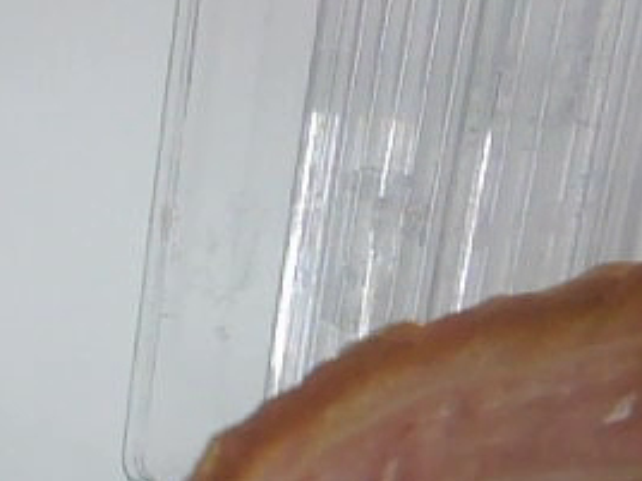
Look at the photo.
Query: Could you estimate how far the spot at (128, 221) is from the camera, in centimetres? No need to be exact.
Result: 49 centimetres or so.
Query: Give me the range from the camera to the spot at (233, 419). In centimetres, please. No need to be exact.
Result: Estimated at 41 centimetres.
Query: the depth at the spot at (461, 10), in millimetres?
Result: That's 339 millimetres.
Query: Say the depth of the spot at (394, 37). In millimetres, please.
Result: It's roughly 362 millimetres from the lens.
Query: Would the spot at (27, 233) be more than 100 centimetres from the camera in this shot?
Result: Nope
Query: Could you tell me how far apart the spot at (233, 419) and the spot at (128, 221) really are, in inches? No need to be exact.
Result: I get 5 inches.
